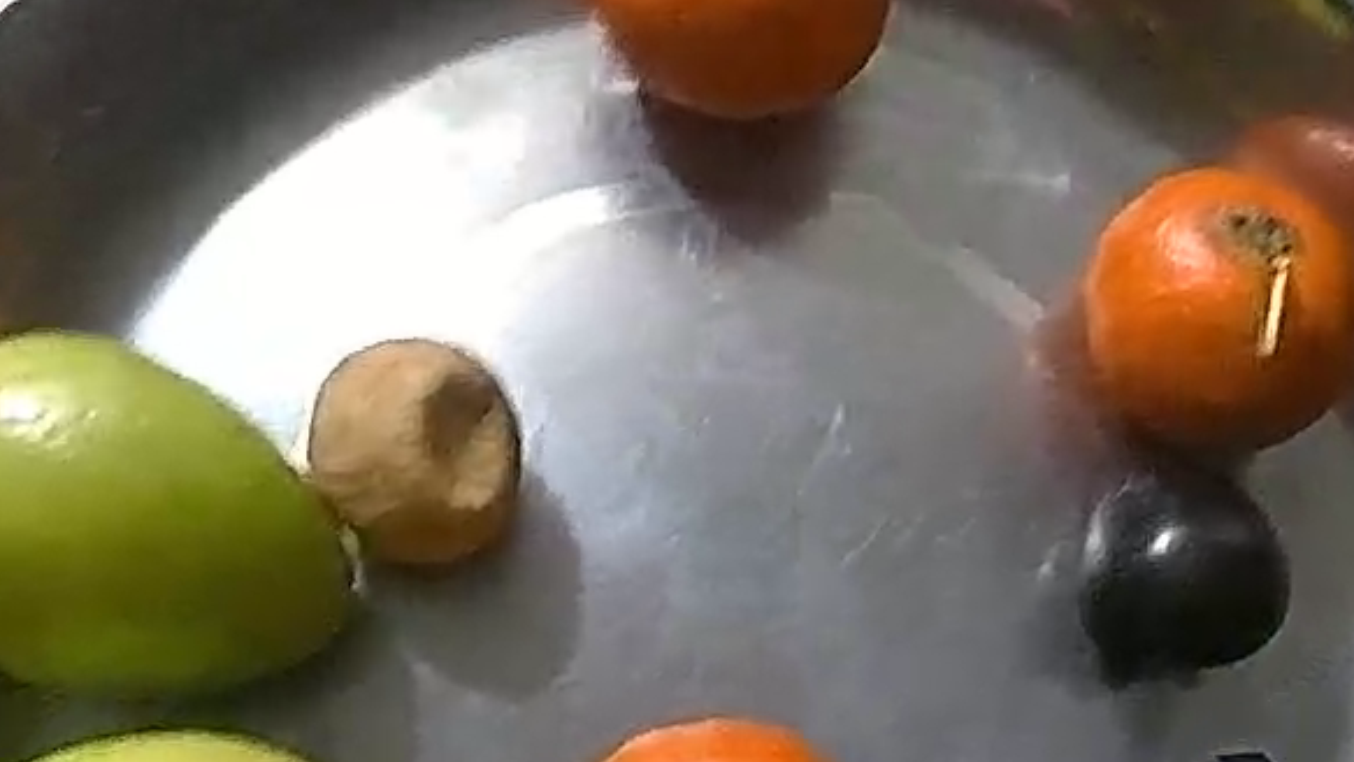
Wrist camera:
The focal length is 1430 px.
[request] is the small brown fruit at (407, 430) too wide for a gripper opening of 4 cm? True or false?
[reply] false
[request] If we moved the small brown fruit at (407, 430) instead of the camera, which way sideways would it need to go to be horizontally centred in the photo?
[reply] right
